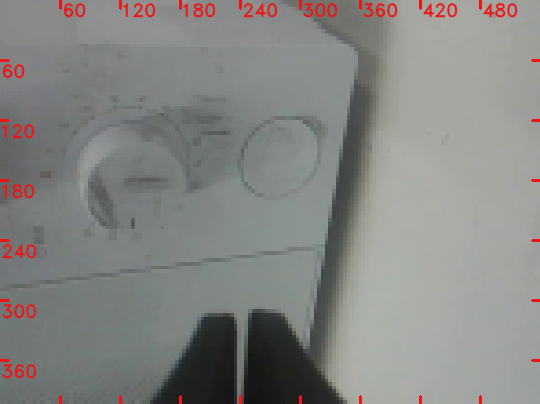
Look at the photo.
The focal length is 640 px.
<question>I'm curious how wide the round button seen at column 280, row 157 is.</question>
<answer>roughly 1.4 inches</answer>
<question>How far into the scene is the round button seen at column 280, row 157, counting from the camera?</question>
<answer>roughly 10.2 inches</answer>
